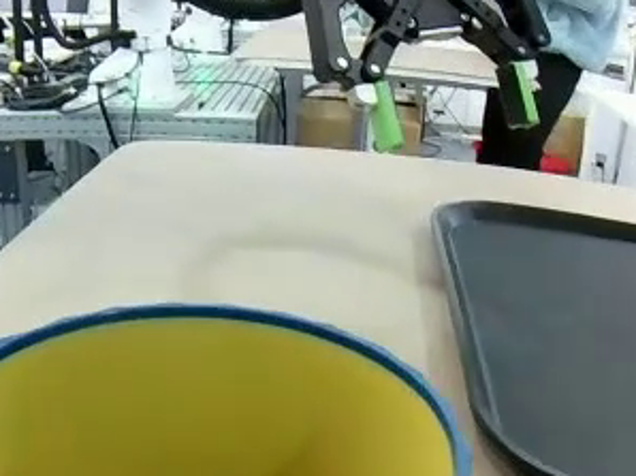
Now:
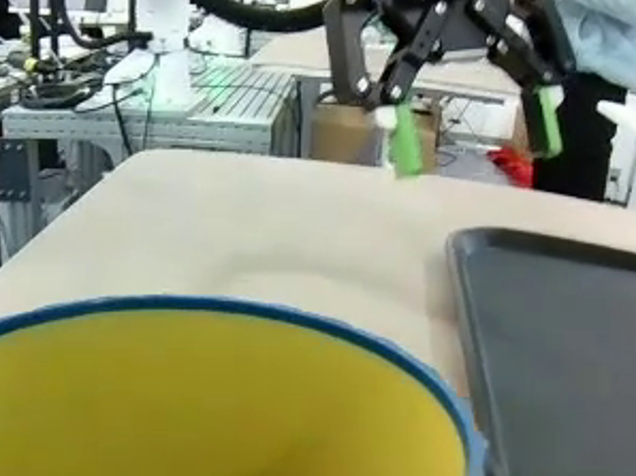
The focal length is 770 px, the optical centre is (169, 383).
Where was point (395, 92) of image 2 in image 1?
[374, 69]
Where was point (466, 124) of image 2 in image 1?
[450, 115]
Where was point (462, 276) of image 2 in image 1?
[448, 247]
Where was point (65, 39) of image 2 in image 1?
[48, 41]
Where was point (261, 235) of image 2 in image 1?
[250, 215]
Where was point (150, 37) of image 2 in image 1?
[133, 35]
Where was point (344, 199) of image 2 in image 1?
[330, 180]
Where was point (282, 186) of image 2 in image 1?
[269, 170]
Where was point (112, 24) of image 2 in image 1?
[94, 25]
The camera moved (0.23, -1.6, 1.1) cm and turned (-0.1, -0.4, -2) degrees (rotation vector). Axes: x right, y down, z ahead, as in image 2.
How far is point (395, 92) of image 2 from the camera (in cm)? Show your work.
Match in image 1: (374, 69)
Lens distortion: too large to triangulate
Depth by eye ≈ 37.5 cm
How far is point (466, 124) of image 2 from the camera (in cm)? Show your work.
Match in image 1: (450, 115)
Lens distortion: too large to triangulate
Depth by eye ≈ 409.4 cm
